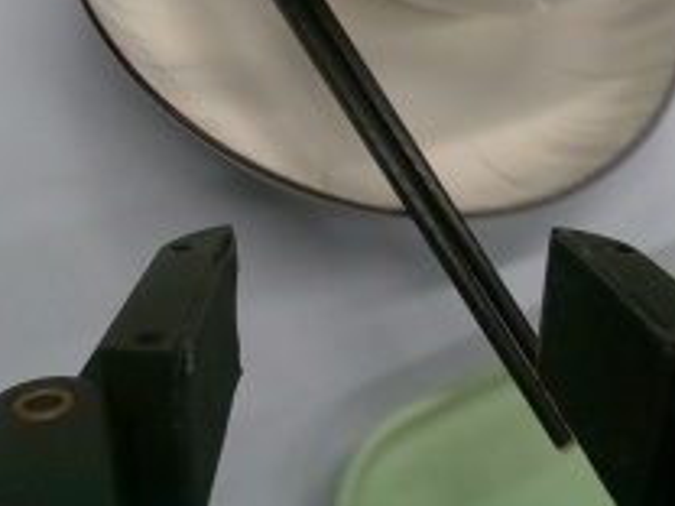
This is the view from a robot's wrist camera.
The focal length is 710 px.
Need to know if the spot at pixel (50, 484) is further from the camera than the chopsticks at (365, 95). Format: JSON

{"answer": false}

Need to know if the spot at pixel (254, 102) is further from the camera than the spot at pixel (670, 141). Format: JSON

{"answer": false}

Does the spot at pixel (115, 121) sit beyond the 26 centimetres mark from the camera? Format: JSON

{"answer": false}

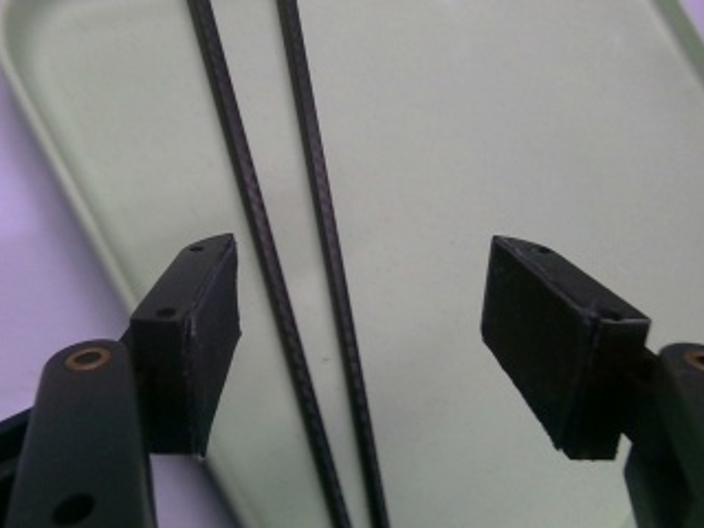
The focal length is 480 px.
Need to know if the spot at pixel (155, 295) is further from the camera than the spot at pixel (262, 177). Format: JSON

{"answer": false}

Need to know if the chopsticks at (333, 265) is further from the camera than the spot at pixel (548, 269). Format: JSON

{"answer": true}

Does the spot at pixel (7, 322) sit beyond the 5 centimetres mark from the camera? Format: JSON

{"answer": true}

